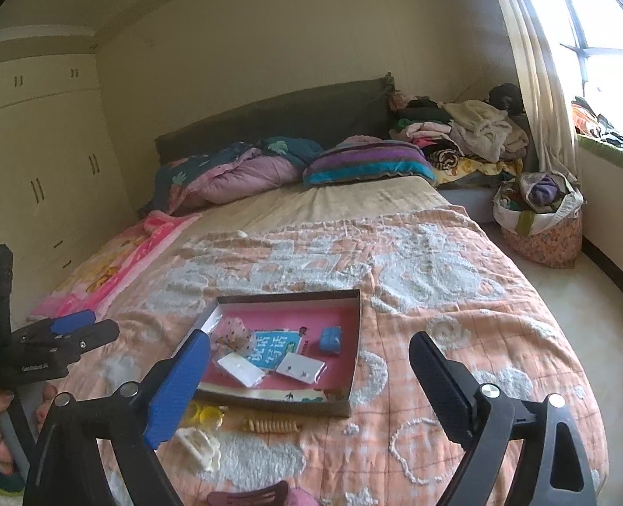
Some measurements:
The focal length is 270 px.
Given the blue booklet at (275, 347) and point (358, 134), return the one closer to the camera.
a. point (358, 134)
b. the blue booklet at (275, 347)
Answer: b.
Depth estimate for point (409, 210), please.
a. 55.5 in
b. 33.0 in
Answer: b.
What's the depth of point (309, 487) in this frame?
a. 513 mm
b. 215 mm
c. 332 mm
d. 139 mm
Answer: b.
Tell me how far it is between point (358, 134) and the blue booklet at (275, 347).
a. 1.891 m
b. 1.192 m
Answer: a.
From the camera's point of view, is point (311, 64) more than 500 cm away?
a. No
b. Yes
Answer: a.
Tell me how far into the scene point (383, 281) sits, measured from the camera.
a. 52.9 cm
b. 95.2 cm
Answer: a.
